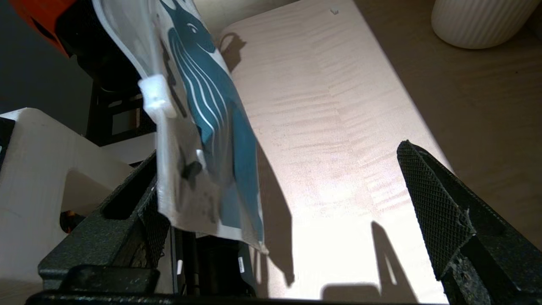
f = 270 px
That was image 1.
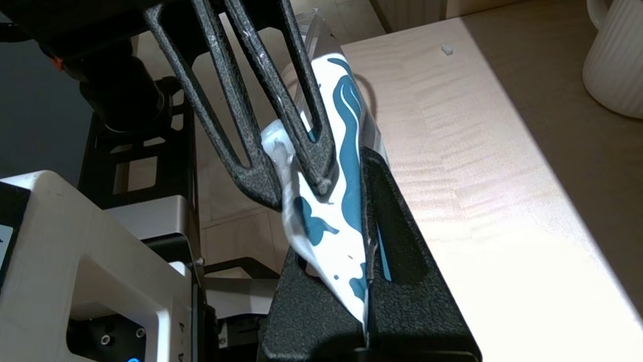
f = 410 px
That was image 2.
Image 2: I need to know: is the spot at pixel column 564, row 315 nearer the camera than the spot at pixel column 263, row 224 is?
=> Yes
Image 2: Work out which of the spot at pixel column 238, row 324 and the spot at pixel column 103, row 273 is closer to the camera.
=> Should be the spot at pixel column 103, row 273.
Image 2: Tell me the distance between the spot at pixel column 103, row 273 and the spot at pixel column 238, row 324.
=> roughly 0.593 metres
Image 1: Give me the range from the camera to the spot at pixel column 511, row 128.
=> Depth: 0.256 metres.
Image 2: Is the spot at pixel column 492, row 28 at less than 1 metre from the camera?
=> Yes
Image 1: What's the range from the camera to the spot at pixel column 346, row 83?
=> Its depth is about 0.320 metres.
